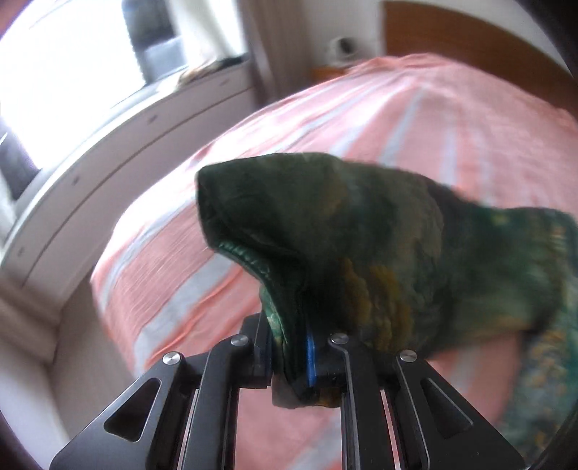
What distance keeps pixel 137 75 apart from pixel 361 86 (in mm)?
1875

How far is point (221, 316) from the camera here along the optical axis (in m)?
0.18

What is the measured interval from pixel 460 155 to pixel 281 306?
43.1cm

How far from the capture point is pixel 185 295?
19.2 centimetres

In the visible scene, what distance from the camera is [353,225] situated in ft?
0.36

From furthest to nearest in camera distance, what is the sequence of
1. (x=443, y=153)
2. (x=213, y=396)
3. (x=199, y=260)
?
1. (x=443, y=153)
2. (x=199, y=260)
3. (x=213, y=396)

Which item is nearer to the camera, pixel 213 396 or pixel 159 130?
pixel 213 396

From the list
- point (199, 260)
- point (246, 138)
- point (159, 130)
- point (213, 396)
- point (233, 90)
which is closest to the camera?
point (213, 396)

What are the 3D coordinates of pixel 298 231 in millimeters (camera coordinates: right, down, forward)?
(5, -3, 103)

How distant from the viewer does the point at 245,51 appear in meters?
1.22

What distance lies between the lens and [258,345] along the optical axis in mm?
78

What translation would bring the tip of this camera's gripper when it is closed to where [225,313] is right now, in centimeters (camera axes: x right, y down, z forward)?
(-5.4, 3.2, 5.4)

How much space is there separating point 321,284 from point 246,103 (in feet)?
5.62

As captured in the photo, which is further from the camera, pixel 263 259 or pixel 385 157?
pixel 385 157

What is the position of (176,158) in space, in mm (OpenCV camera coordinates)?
(-671, -488, 1175)

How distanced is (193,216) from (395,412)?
259 millimetres

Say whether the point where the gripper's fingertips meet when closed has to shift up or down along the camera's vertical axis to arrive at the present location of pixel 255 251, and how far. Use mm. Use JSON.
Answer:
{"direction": "up", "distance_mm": 30}

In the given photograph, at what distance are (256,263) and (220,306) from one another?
0.12m

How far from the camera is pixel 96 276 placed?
21.6 centimetres

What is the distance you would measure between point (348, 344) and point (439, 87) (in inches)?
42.61

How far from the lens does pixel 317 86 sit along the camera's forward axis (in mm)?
692

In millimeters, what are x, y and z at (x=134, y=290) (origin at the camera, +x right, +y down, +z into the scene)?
(-164, 56, 194)

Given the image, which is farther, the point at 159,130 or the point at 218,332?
the point at 159,130

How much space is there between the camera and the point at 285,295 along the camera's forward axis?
8.9cm

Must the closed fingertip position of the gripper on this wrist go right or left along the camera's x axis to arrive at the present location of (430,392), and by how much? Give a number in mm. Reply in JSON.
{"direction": "right", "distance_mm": 46}

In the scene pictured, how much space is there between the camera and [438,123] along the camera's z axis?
37.2 centimetres

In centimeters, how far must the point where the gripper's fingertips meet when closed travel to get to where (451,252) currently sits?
12.5
